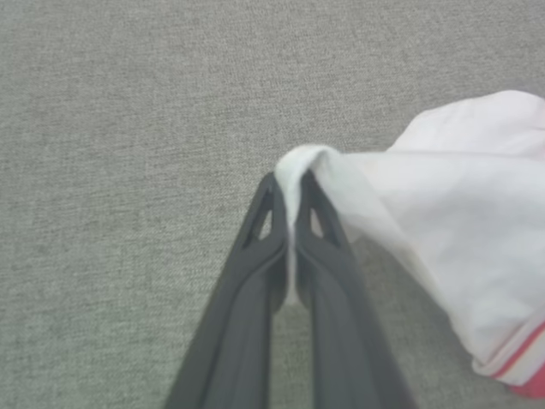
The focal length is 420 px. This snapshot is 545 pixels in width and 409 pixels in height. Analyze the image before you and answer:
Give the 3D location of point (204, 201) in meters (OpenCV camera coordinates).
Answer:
(-0.026, -0.002, 0.164)

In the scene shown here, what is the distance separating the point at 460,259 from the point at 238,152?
95 mm

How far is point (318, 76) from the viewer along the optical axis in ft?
0.625

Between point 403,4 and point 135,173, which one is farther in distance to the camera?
point 403,4

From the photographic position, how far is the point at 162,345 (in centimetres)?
14.4

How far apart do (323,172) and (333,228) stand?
15 millimetres

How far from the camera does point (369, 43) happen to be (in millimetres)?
200

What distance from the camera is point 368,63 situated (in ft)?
0.633

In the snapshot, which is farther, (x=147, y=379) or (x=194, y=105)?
(x=194, y=105)

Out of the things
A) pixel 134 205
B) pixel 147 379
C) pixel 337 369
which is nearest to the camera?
pixel 337 369

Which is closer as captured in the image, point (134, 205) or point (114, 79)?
point (134, 205)

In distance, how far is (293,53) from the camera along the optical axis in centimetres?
19.9

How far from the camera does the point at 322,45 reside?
0.657 ft

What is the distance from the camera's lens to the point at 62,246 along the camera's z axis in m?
0.160

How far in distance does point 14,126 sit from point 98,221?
67mm

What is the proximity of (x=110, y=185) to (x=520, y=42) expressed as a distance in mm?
206

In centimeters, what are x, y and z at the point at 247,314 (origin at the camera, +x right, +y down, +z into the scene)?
(-0.4, 1.7, 6.9)

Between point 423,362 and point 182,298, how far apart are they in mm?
83

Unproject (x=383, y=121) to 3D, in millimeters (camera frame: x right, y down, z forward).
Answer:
(48, -36, 177)

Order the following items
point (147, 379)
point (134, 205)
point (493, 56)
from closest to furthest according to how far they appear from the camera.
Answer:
point (147, 379) → point (134, 205) → point (493, 56)

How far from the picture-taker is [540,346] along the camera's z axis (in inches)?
4.74

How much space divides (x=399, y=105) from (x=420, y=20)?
63 millimetres

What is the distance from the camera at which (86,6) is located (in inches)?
9.03
